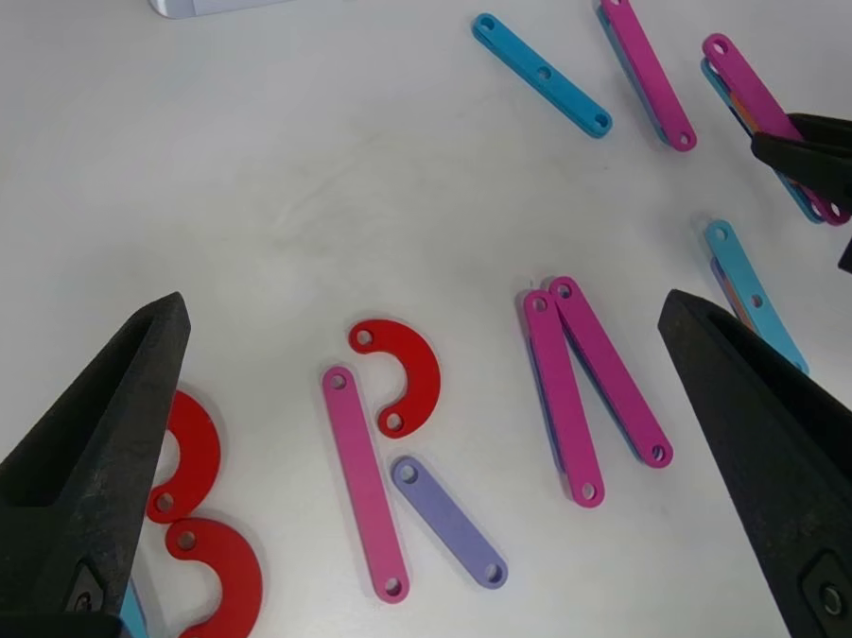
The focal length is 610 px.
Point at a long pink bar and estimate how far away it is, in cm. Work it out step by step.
Location: (650, 442)
Endpoints: (555, 278), (663, 466)
Size in the image = sqrt((663 - 555)**2 + (466 - 278)**2) = 217 px
True size ~ 13.1 cm
Distance from the camera = focal length * true size / size in the image = 610 * 13.1 / 217 = 36.8 cm
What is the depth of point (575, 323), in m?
0.370
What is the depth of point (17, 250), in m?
0.324
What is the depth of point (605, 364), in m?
0.368
